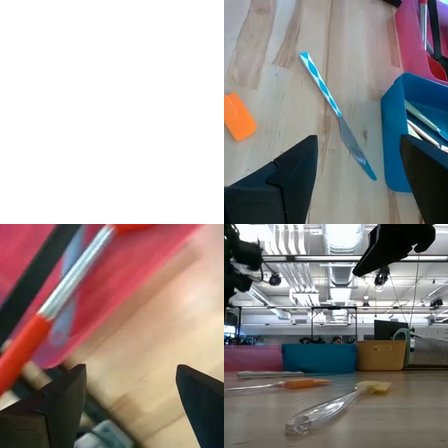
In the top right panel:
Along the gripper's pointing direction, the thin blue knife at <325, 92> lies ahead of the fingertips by 21.5 centimetres.
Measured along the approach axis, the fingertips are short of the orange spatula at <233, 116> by 13.3 centimetres.
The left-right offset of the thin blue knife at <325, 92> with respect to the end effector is 4.0 centimetres left.
